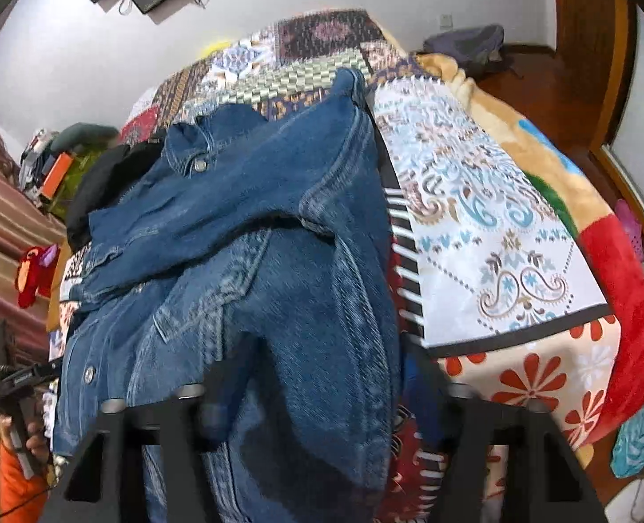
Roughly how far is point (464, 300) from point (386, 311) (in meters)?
0.04

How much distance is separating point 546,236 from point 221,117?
0.41 meters

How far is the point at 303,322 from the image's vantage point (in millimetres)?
106

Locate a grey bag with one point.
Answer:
(468, 43)

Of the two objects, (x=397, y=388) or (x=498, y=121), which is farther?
(x=498, y=121)

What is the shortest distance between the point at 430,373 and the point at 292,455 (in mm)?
61

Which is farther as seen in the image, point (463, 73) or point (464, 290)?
point (463, 73)

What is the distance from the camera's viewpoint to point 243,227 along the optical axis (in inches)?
6.17

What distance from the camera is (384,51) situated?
1.404 ft

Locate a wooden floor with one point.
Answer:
(553, 96)

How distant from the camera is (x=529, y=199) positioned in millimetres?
127

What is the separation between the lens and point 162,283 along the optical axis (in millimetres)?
211

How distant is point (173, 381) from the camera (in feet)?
0.38

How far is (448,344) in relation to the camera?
98 millimetres

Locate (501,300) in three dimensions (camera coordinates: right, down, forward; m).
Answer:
(0.077, 0.016, 0.099)

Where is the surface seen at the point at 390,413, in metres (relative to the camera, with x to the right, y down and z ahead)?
(0.024, 0.054, 0.085)

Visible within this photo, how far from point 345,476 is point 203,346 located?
3.34 inches

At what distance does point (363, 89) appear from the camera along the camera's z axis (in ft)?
0.70

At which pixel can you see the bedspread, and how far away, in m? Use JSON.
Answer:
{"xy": [485, 224], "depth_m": 0.117}

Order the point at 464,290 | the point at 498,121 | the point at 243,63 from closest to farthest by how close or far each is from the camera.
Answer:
1. the point at 464,290
2. the point at 498,121
3. the point at 243,63
